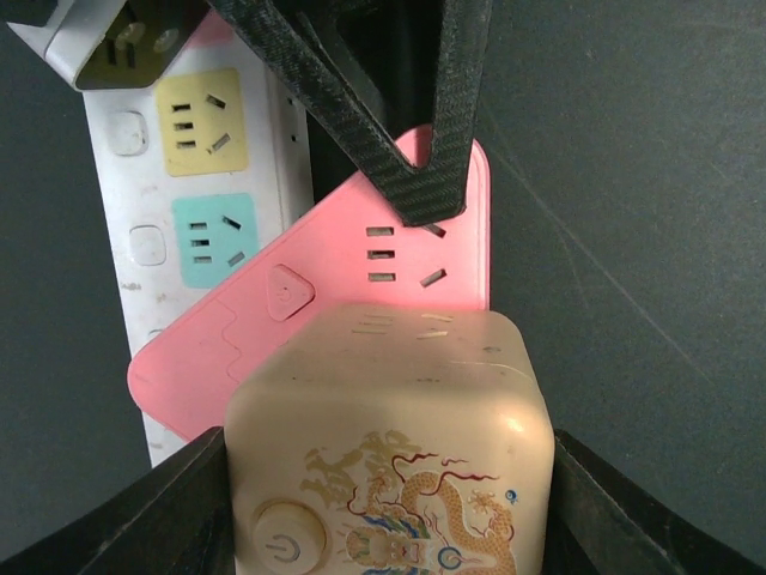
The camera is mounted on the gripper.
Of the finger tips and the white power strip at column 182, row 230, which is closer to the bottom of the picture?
the finger tips
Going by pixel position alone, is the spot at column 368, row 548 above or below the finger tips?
below
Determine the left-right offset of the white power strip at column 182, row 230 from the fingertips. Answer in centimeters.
left: 7.8 centimeters
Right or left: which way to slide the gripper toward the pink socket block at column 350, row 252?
left
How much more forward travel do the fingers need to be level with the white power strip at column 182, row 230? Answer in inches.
3.7 inches
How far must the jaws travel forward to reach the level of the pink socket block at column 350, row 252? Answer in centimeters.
5.0 centimeters
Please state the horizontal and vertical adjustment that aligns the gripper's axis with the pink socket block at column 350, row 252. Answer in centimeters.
left: 1.1 centimeters, then up: 2.5 centimeters
